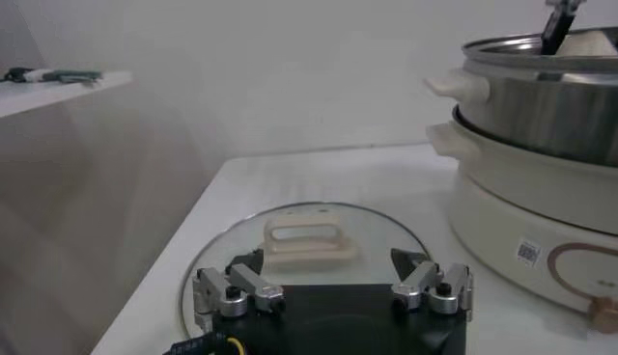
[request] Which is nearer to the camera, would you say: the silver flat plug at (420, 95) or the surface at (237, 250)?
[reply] I don't see the silver flat plug anywhere in the frame.
[request] Is the surface at (115, 249) farther from the camera than the cover at (304, 241), or is it the other way around?
[reply] The surface at (115, 249).
[request] What is the distance between the surface at (95, 229) and the surface at (423, 306), measured point to point, in inches?
[reply] I'd say 35.4 inches.
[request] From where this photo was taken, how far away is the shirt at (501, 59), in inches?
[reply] I don't see any shirt in this image.
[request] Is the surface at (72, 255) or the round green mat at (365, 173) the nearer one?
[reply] I don't see the round green mat anywhere in the frame.
[request] Camera distance of the surface at (427, 21), in inches?
[reply] Depth: 23.1 inches.
